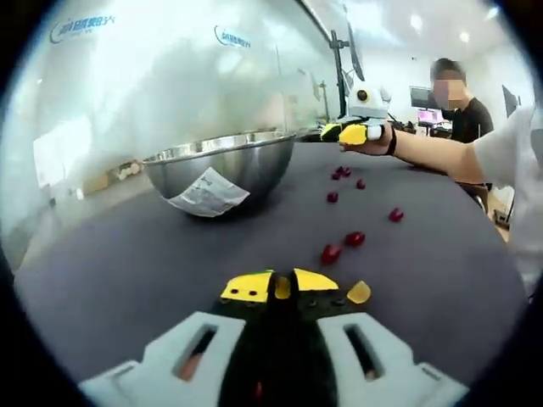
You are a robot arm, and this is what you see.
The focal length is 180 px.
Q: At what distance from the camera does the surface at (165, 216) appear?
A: It's 0.232 meters away.
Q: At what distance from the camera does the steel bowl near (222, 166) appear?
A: It's 0.140 meters away.
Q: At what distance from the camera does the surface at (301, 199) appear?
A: It's 0.247 meters away.
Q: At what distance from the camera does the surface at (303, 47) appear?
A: It's 1.221 meters away.
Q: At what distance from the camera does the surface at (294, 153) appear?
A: It's 0.586 meters away.
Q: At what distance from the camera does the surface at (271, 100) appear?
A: It's 0.937 meters away.
